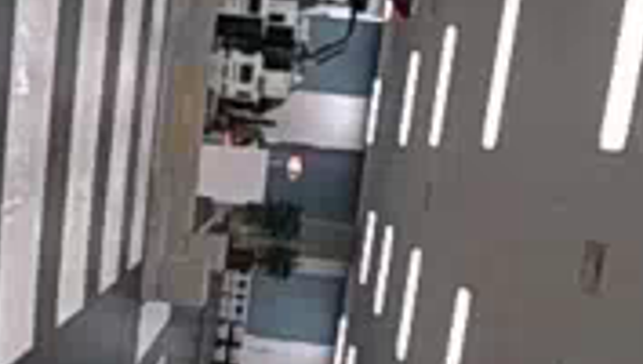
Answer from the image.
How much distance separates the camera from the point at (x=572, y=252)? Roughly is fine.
451 cm.
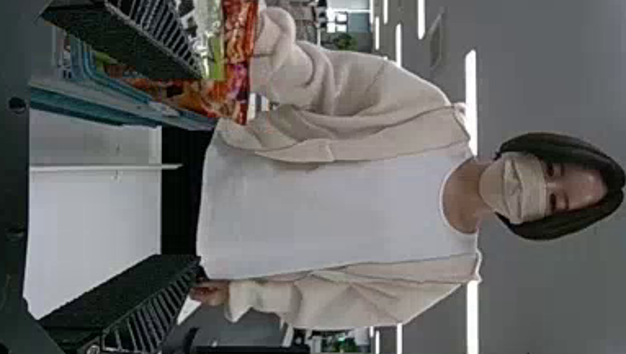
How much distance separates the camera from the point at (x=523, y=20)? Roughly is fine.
297 cm.
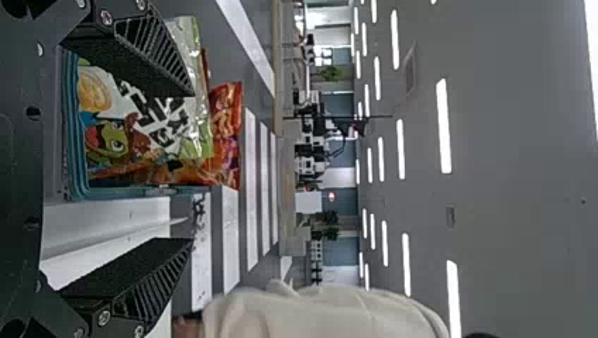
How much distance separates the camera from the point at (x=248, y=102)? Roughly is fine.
441 cm.
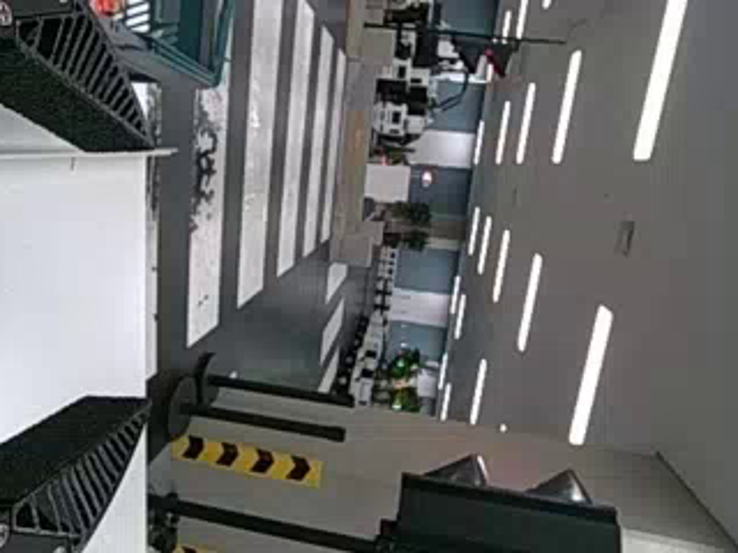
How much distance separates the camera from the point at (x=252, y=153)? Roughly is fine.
318 cm.
